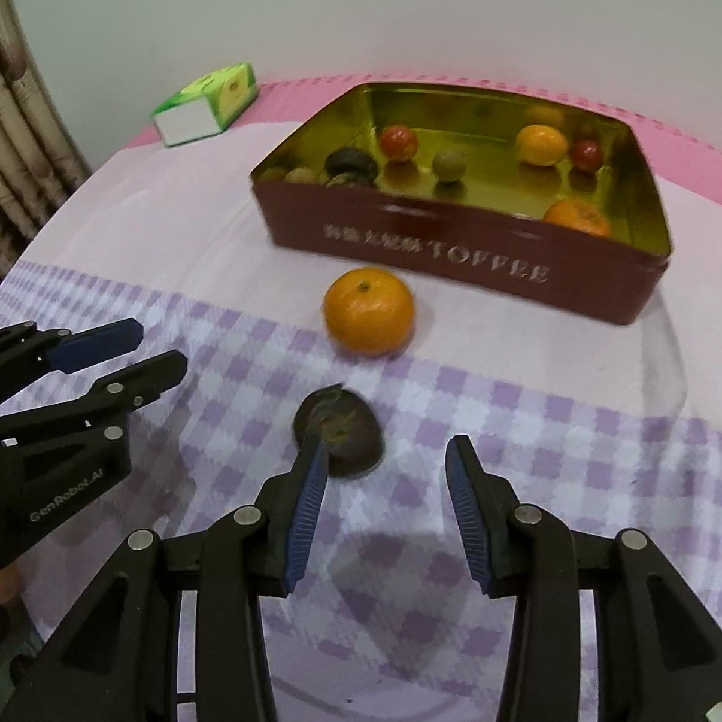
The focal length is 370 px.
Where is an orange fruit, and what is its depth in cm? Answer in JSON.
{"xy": [369, 307], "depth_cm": 15.4}
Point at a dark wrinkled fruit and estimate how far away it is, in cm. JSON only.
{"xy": [336, 415], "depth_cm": 13.8}
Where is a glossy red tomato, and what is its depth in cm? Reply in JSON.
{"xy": [399, 142], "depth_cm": 24.6}
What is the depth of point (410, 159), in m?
0.26
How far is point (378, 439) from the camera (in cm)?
13.5
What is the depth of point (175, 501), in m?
0.15
